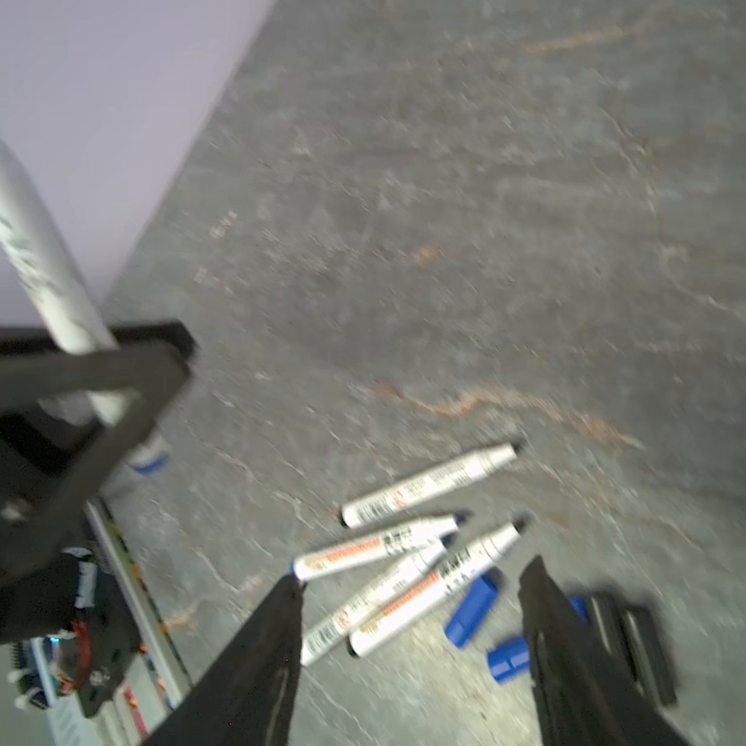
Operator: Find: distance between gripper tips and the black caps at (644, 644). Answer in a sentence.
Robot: The black caps at (644, 644) are located 149 mm from the end effector's fingertips.
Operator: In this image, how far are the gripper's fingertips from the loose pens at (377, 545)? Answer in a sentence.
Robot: Distance from the claw tips to the loose pens at (377, 545) is estimated at 171 mm.
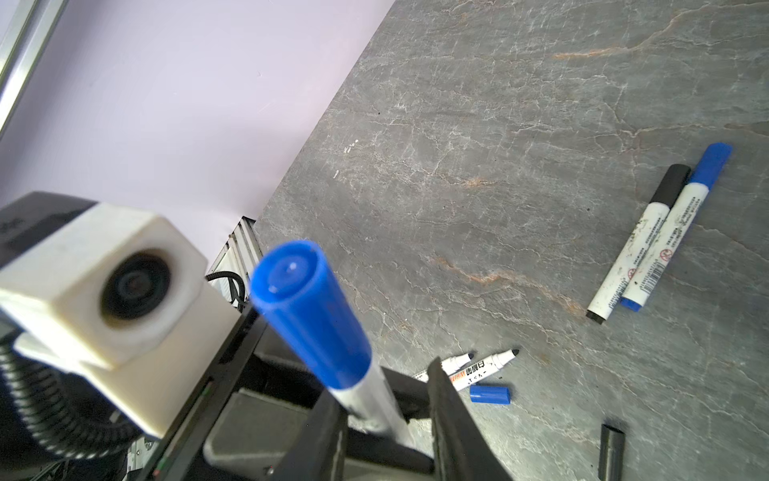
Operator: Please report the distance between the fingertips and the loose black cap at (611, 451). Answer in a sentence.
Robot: The distance separating the loose black cap at (611, 451) from the fingertips is 213 mm.
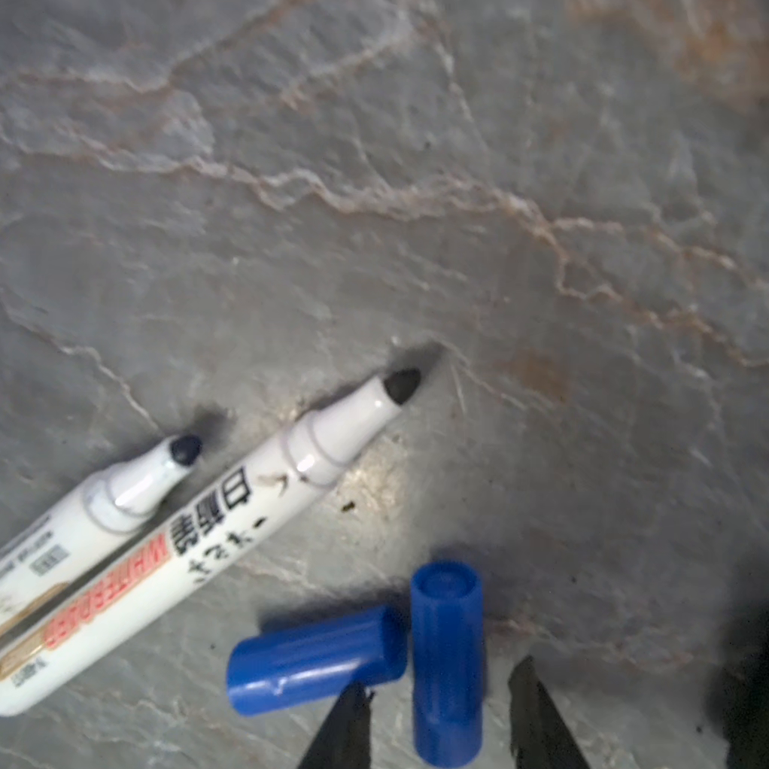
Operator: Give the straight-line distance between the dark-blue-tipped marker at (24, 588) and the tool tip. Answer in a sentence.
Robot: Measured at the fingertips, my distance to the dark-blue-tipped marker at (24, 588) is 85 mm.
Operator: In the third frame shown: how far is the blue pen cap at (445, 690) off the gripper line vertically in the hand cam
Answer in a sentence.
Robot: In gripper coordinates, the vertical delta from the gripper's pointing axis to the blue pen cap at (445, 690) is 6 mm up.
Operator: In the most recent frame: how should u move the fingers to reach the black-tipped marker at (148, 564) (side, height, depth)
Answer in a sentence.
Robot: To touch the black-tipped marker at (148, 564), the robot must shift its gripper 53 mm left, 23 mm up and 12 mm forward.
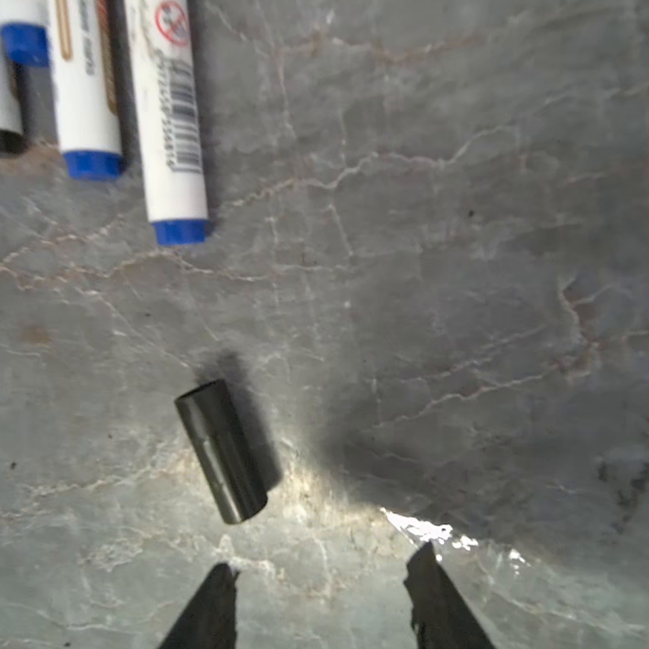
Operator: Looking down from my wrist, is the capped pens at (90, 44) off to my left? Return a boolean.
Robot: true
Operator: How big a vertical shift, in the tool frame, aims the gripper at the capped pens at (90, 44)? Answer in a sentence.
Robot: Measured in the wrist cam image, the capped pens at (90, 44)'s vertical distance from the end effector's aim line is 96 mm up.
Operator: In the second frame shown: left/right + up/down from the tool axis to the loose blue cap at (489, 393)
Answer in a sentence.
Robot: Lining the jaws up with the loose blue cap at (489, 393) requires a translation of 95 mm right and 149 mm down.
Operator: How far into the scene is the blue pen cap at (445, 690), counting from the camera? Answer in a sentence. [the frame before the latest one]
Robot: The camera sees the blue pen cap at (445, 690) at a depth of 90 mm.
